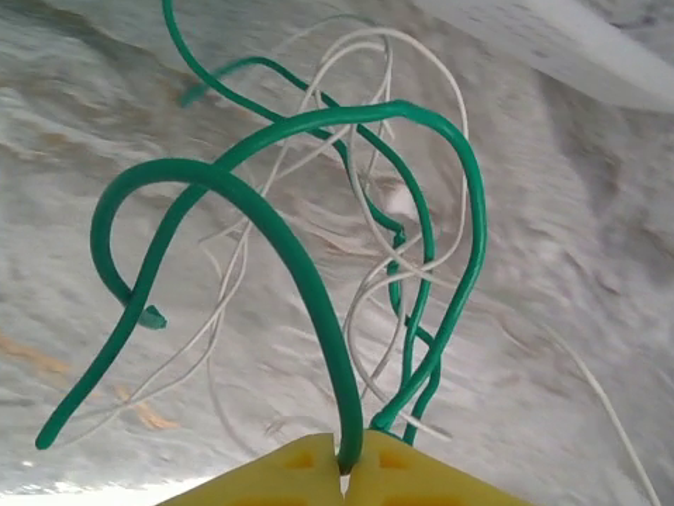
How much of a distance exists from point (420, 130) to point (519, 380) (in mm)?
183

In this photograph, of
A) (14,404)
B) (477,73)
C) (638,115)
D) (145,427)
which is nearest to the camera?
(14,404)

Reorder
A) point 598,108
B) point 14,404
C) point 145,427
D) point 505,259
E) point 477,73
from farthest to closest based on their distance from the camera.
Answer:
point 598,108, point 505,259, point 477,73, point 145,427, point 14,404

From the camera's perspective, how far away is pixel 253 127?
0.841ft

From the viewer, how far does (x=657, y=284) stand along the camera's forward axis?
1.486 feet

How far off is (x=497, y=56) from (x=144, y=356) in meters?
0.263

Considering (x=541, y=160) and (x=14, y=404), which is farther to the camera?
(x=541, y=160)

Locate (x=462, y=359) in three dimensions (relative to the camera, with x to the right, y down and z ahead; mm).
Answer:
(77, 65, 340)

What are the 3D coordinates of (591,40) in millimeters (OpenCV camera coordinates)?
(100, -84, 217)

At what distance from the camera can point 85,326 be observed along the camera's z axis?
0.736ft

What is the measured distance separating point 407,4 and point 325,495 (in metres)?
0.284

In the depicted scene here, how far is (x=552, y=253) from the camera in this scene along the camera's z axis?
0.378 metres

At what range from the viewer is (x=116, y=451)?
0.768 feet

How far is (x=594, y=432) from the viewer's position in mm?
421

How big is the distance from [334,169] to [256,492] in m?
0.222

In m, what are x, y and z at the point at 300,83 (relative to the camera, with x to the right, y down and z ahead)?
(-0.018, -0.081, 0.264)

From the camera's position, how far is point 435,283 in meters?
0.323

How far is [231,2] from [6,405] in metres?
0.193

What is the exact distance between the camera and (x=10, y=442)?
0.212 m

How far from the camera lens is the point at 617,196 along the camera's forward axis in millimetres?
413

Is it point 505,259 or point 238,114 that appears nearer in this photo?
point 238,114

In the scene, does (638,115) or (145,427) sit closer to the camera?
(145,427)

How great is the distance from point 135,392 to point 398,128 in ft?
0.612
